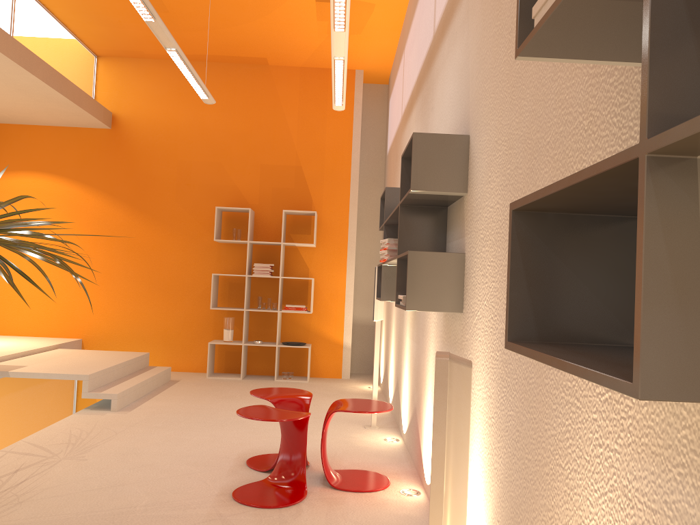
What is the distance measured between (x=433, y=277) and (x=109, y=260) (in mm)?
5821

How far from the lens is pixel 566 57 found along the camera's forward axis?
3.58 ft

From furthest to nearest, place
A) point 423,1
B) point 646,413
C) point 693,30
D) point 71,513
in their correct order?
point 423,1
point 71,513
point 646,413
point 693,30

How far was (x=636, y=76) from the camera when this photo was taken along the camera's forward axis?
1.17m

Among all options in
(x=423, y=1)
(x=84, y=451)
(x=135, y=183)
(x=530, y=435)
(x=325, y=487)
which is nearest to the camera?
(x=530, y=435)

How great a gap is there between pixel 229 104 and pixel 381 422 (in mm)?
4458

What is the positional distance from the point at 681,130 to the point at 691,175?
8 cm

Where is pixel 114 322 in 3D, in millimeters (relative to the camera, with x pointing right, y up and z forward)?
(-2880, -740, 7414)

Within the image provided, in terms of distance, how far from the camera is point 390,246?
3.82m

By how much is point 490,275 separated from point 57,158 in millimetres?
6804

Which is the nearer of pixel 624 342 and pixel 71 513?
pixel 624 342

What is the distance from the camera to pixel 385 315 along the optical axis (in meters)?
6.70

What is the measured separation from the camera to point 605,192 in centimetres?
86

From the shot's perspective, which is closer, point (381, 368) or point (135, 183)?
point (381, 368)

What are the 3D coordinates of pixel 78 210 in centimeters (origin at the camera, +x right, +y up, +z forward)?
(-334, 64, 746)

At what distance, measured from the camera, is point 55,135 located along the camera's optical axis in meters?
7.48

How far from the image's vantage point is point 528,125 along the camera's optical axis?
1.85 m

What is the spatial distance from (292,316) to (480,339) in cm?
530

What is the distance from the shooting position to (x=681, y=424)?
969 mm

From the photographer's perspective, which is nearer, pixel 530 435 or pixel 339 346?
pixel 530 435

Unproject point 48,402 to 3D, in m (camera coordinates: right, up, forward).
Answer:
(-3.32, -1.54, 6.69)

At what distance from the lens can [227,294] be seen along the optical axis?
7.46 m

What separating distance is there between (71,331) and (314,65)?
4422 mm
